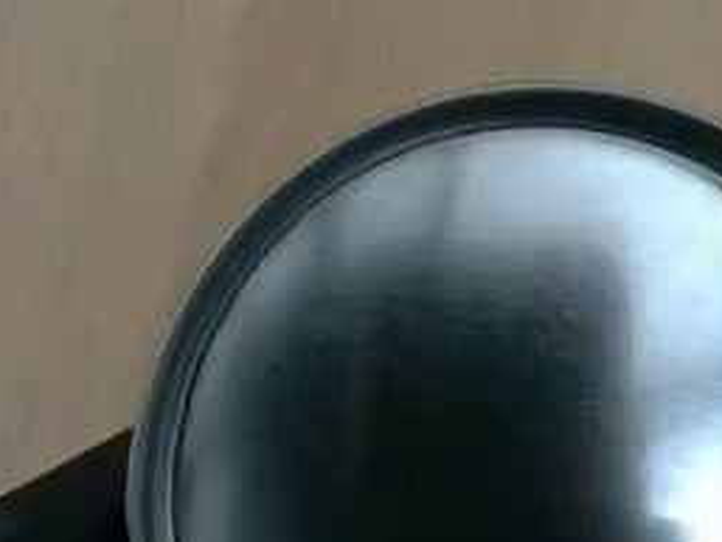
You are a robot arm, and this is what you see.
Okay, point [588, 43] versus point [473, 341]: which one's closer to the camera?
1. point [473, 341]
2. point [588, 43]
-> 1. point [473, 341]
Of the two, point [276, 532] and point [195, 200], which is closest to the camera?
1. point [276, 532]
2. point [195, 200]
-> 1. point [276, 532]
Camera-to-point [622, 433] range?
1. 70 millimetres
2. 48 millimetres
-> 1. 70 millimetres
